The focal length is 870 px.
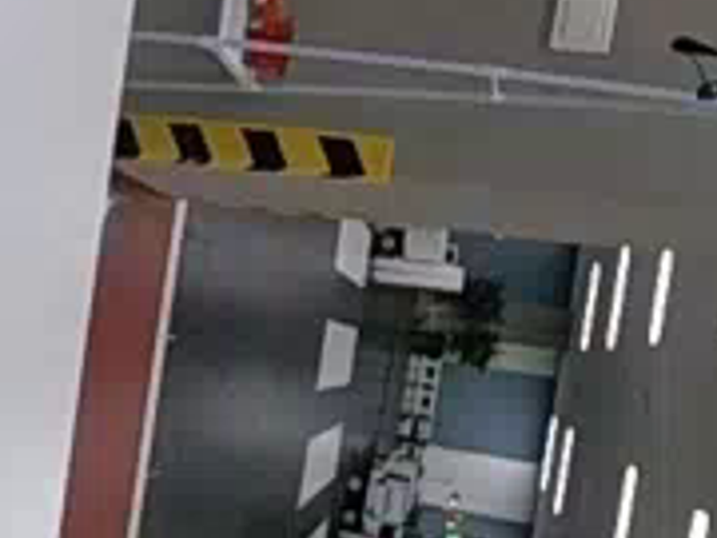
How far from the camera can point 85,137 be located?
0.472 meters

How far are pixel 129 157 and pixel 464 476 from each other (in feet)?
38.721

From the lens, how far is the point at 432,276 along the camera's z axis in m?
9.193

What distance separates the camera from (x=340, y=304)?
23.892 feet

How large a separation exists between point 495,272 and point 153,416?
10623mm

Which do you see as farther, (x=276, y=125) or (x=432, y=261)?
(x=432, y=261)

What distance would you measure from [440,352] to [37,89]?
13.096m

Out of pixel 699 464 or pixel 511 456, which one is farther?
pixel 511 456

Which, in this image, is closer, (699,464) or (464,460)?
(699,464)

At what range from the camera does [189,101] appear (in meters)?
2.127

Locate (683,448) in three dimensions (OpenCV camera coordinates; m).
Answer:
(2.422, 1.389, 7.060)

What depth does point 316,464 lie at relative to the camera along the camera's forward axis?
710.2 cm

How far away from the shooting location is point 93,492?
2.681 m

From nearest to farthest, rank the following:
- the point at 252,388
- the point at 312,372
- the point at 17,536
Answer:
the point at 17,536 → the point at 252,388 → the point at 312,372

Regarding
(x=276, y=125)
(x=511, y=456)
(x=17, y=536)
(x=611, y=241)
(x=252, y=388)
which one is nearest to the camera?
(x=17, y=536)

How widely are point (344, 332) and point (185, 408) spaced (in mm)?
4127

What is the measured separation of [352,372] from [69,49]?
8217 mm

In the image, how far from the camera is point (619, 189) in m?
2.006

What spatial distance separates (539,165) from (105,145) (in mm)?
1625

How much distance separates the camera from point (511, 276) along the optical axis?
13326mm

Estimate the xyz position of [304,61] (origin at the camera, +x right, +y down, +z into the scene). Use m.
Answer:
(-0.135, -0.482, 2.084)

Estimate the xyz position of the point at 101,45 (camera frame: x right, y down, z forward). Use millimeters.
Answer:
(-144, -126, 478)

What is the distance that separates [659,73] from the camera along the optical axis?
2.011 metres
